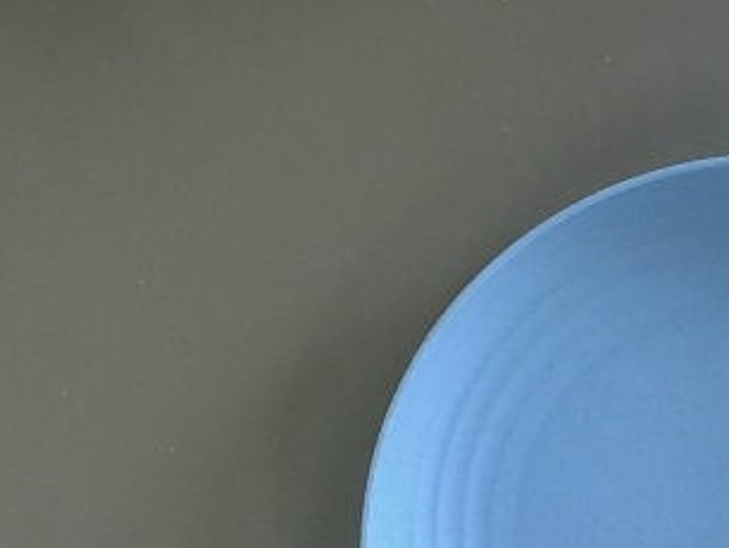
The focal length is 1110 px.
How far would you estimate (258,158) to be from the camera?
342 millimetres

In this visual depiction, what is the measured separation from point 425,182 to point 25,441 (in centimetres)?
15.1

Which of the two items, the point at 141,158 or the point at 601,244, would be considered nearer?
the point at 601,244

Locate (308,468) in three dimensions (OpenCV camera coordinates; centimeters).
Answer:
(-1.8, 6.0, 34.8)

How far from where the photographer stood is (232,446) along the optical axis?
0.349 meters

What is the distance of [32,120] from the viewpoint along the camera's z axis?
0.345m

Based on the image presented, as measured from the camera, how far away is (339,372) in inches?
13.62

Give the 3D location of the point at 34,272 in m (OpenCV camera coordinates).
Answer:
(-0.105, 0.000, 0.348)

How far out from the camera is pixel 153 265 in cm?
34.6

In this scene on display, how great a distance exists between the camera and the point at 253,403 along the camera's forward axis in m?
0.348

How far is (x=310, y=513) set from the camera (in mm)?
349

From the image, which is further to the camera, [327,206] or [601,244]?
[327,206]

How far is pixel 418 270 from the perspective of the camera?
13.48 inches

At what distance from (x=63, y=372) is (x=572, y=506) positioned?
163 millimetres

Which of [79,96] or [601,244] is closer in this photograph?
[601,244]

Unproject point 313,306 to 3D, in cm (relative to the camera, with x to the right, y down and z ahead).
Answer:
(-1.6, 1.0, 34.5)

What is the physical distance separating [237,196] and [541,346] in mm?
104

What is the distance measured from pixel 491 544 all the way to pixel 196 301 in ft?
0.382

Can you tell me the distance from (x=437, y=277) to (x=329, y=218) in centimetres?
3.8

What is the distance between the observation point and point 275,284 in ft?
1.131

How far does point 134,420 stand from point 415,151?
12.2 cm
